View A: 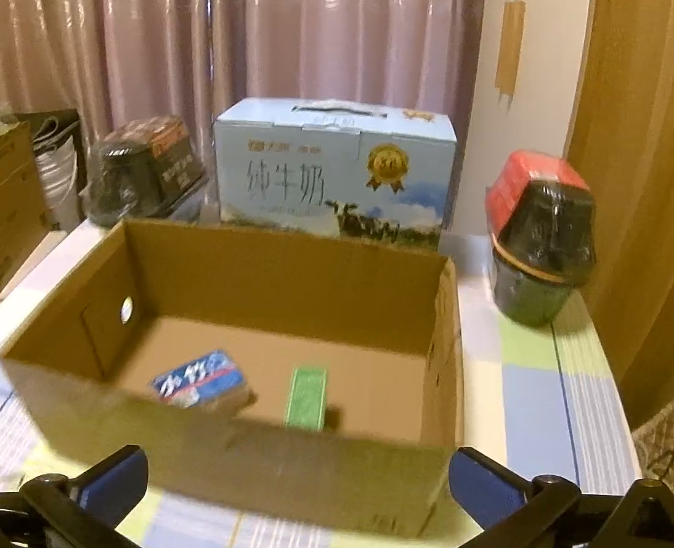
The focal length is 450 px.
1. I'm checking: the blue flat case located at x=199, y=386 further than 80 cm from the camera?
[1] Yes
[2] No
2
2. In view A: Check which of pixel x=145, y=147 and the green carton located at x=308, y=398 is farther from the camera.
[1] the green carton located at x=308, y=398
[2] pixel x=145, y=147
2
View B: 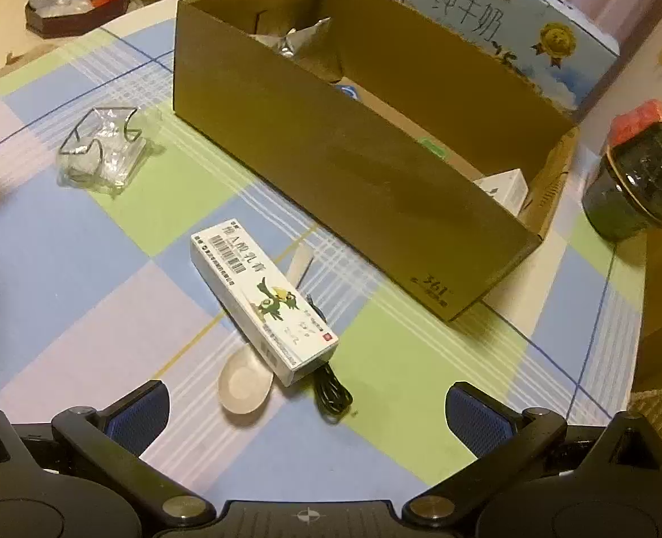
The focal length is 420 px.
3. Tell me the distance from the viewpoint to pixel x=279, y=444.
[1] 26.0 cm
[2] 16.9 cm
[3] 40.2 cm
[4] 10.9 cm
1
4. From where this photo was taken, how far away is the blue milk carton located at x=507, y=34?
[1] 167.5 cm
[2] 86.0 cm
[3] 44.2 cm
3
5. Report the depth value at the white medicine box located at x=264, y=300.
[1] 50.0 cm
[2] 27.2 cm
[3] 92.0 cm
2
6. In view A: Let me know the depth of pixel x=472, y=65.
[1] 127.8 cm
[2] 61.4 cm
1
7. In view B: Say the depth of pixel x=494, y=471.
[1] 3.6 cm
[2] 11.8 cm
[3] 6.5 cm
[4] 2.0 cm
3
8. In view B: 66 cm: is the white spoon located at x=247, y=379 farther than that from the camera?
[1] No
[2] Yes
1
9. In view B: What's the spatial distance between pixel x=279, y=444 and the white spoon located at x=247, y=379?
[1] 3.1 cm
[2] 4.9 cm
2
